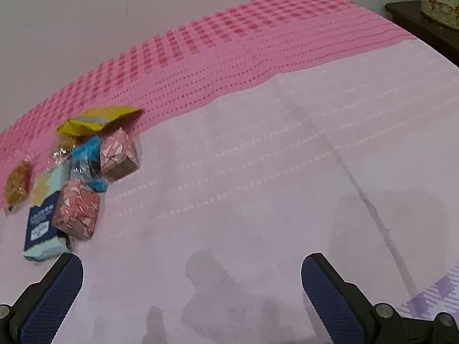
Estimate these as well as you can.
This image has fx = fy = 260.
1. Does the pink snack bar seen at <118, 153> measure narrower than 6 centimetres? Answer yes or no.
Yes.
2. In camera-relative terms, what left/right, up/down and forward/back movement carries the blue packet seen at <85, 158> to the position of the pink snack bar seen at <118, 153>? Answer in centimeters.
Right 4.0 centimetres, up 0.4 centimetres, back 1.1 centimetres.
